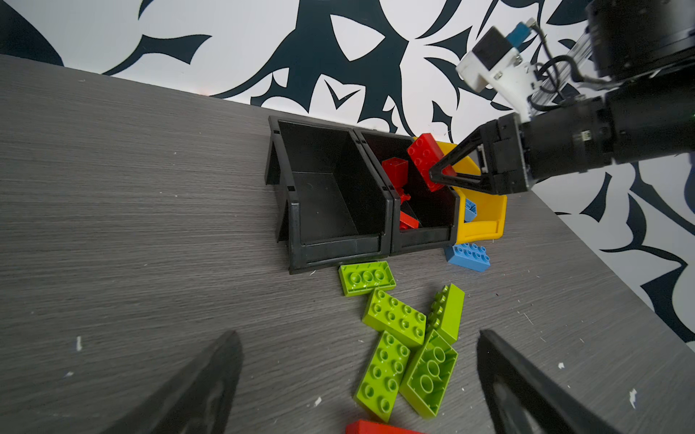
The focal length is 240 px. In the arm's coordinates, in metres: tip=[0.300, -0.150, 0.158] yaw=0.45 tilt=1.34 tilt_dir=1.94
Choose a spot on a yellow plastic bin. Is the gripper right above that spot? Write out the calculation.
Yellow plastic bin: pixel (485, 221)
Where the gripper would land: (285, 427)
Offset right in the image ≈ 0.270 m
Offset up in the image ≈ 0.254 m
Image right, in the arm's axes = (cos(yaw), sin(yaw)) = (cos(0.45), sin(0.45)) = (0.900, 0.435)
Image up, in the arm's axes = (-sin(yaw), cos(yaw)) = (-0.435, 0.900)
Move = offset right × image right + offset up × image up = 0.270 × (0.900, 0.435) + 0.254 × (-0.435, 0.900) = (0.133, 0.346) m
Goal = tip + move = (0.300, -0.150) + (0.133, 0.346) = (0.433, 0.196) m
Length of the move = √(0.133² + 0.346²) = 0.371 m
Lined up (within 0.02 m)? 0.371 ≥ 0.02, so no
